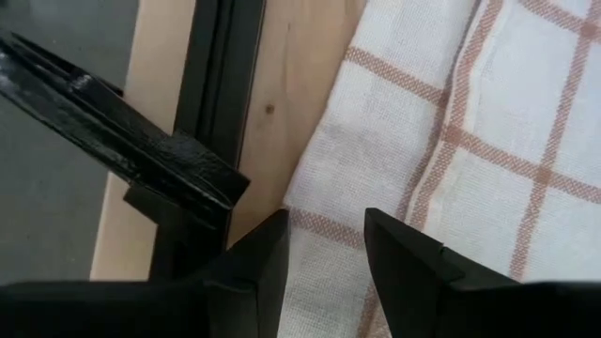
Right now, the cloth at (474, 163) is 0.063 m from the gripper tips.
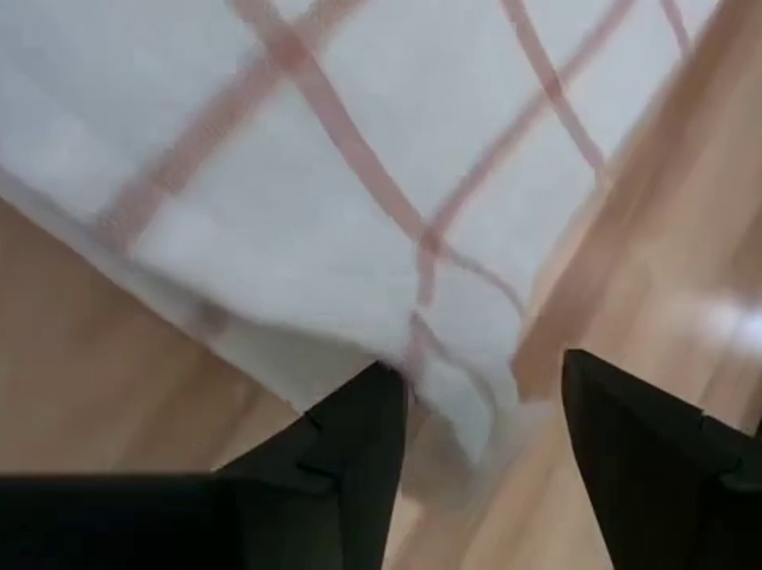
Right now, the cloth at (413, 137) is 0.066 m from the gripper tips.
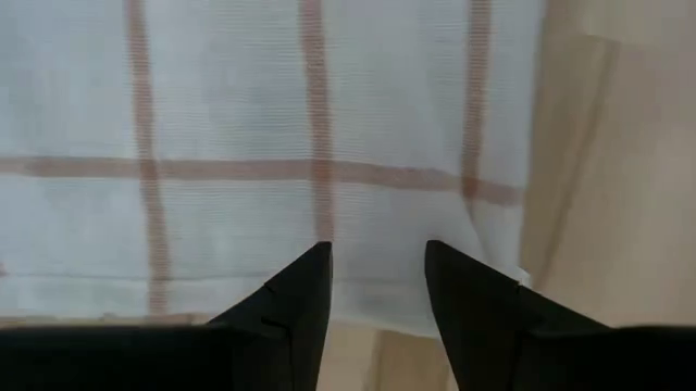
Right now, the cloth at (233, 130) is 0.067 m from the gripper tips.
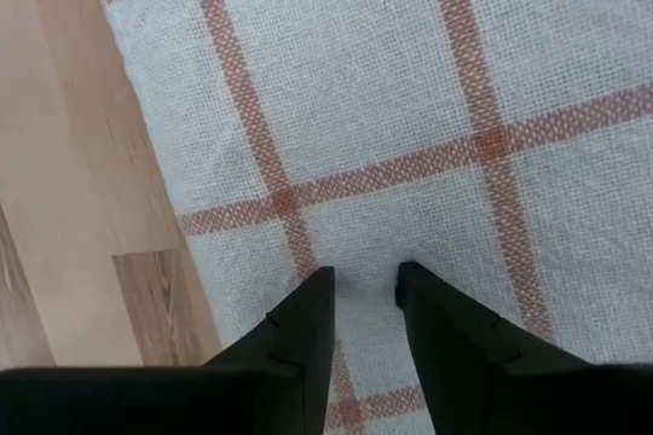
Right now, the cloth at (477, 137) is 0.047 m from the gripper tips.
